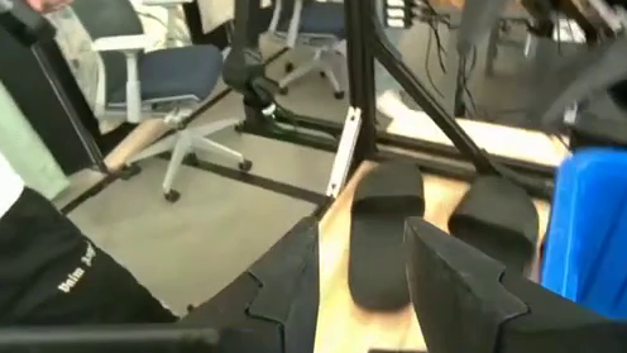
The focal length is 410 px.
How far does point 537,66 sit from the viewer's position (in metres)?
2.48

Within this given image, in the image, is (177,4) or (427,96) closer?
(427,96)

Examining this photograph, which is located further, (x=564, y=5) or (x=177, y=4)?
(x=177, y=4)

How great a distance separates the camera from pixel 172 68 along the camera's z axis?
1.77 m

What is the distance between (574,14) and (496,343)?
8.95 inches

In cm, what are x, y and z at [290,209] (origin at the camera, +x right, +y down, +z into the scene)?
(-10.1, 14.3, 182.8)

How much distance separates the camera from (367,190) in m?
0.60

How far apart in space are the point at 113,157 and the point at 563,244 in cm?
223.4

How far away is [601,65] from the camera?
0.19m

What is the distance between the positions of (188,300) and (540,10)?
148.2 centimetres

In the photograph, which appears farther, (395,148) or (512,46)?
(512,46)

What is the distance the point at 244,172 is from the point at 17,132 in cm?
100.5

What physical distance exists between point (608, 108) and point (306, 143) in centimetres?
51.3

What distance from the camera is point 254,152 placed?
2.18 m

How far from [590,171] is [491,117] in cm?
186.4

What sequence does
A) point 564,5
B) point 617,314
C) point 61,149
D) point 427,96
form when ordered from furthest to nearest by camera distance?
point 61,149 > point 427,96 > point 617,314 > point 564,5

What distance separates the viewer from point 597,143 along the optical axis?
524 millimetres

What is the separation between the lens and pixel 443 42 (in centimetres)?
165.9

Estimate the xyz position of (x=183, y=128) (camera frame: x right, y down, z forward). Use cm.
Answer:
(-66.8, -25.0, 215.8)

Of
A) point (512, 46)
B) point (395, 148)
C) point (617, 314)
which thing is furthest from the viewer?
point (512, 46)

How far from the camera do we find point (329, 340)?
1.564 feet

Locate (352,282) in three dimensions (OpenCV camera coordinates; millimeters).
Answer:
(48, 130, 512)

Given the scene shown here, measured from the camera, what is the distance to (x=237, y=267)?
158.9 centimetres
